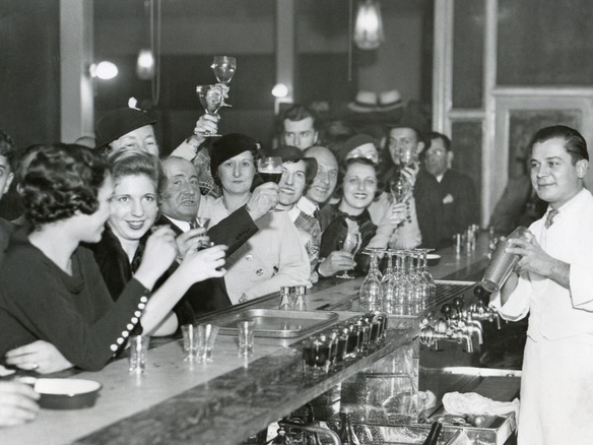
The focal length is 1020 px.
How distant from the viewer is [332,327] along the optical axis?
11.2ft

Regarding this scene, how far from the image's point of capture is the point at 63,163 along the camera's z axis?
2.64 metres

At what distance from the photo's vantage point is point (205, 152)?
5918 millimetres

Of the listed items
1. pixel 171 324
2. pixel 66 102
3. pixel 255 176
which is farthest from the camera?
pixel 66 102

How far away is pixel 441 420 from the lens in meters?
3.94

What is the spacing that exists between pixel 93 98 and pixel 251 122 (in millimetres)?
2790

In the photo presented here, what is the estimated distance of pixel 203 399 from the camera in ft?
8.05

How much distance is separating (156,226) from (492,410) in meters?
1.57

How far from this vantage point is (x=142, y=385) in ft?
8.49

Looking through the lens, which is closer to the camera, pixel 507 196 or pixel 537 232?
pixel 537 232

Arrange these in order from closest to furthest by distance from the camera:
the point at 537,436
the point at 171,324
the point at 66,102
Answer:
the point at 171,324, the point at 537,436, the point at 66,102

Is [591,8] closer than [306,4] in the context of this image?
Yes

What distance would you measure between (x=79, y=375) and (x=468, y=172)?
26.4ft

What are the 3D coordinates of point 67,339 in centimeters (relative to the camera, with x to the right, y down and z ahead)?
(-58, 30, 260)

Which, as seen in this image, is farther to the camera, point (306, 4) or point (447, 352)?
point (306, 4)

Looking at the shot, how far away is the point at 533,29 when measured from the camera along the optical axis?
10.1 metres

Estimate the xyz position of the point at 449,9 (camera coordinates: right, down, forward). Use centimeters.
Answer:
(155, -215, 1036)

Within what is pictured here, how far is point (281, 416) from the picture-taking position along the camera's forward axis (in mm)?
2531

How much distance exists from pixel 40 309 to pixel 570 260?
2.29 m

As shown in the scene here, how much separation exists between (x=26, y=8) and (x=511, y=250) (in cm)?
612

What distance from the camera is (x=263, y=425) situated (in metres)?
2.38

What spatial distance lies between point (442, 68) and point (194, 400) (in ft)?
27.5

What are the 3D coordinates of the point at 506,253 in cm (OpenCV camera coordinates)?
(79, 12, 384)
